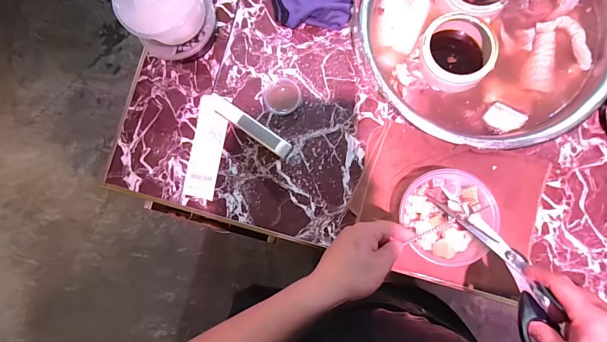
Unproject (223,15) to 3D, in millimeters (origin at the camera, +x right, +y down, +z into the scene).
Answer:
(-152, -293, 617)

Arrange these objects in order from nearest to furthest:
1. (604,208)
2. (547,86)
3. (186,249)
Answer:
1. (604,208)
2. (547,86)
3. (186,249)

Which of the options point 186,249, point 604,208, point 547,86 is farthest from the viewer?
point 186,249

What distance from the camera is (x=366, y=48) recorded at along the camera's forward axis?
57.9 cm

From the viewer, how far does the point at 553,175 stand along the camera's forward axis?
0.53 metres

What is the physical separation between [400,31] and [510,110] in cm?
23.7

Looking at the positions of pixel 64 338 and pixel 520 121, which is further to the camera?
pixel 64 338

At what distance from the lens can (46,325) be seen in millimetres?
1440

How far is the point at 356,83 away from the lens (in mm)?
580

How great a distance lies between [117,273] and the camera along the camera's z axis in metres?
1.48

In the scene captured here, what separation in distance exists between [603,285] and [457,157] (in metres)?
0.29

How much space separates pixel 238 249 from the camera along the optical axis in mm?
1331

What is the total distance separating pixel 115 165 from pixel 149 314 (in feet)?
3.34

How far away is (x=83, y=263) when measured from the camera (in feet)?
4.84

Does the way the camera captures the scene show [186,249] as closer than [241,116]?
No

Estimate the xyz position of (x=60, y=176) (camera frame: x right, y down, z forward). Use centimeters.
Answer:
(-104.0, 2.4, 139.9)

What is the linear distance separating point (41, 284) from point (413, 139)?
1.77m

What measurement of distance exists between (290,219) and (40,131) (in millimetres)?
1487

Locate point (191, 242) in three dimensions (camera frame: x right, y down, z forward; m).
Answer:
(-0.465, 0.298, 1.364)

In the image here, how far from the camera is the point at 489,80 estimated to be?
1.941ft

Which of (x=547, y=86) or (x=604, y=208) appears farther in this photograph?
(x=547, y=86)

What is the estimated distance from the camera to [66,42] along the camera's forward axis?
1492mm

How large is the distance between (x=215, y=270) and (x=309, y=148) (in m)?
0.96
